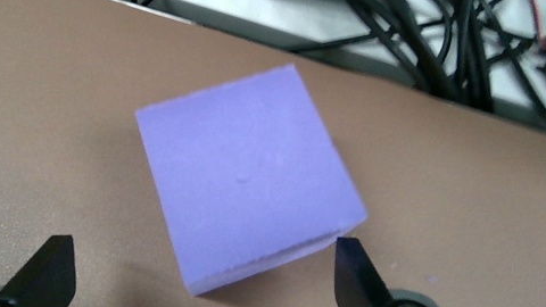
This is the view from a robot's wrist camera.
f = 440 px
The breadth of the purple block at [257, 192] is about 2.3in.
The purple block at [257, 192] is at a depth of 5.5in.
